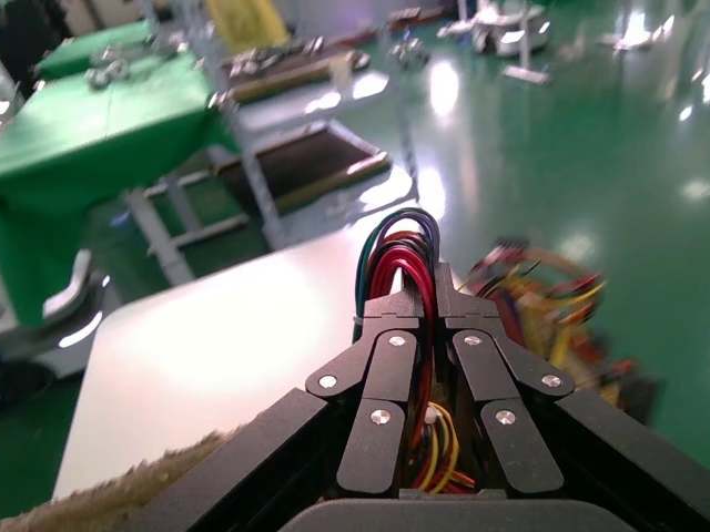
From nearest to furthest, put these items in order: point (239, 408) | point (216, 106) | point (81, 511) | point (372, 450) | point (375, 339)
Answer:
point (372, 450), point (375, 339), point (81, 511), point (239, 408), point (216, 106)

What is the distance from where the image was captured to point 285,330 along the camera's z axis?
76.8cm

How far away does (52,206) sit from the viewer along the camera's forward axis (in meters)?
1.172

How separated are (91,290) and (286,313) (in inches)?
52.34

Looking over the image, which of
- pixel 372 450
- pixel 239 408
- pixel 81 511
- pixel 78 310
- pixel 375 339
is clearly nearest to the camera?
pixel 372 450

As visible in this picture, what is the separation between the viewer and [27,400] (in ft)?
5.748

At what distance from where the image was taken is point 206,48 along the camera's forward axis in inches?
48.15

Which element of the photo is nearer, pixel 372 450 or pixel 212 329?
pixel 372 450

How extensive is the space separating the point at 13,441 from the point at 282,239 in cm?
109.0

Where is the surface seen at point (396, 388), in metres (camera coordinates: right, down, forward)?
(0.009, 0.026, 0.100)

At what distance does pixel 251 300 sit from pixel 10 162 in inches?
27.63

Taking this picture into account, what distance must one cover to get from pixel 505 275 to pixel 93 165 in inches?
44.74

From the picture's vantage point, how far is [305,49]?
5.294 feet

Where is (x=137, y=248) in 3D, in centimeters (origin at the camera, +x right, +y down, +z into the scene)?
(-108.9, -8.6, 252.0)

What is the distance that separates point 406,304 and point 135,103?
1.422m

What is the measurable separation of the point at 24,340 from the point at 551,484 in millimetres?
1960

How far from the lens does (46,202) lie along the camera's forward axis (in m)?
1.162

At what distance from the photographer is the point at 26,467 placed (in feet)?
4.965

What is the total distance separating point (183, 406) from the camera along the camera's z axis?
685 millimetres

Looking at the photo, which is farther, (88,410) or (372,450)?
(88,410)

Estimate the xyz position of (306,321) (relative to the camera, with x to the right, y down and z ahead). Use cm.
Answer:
(-7.5, 8.9, 77.3)

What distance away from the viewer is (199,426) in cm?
65.0
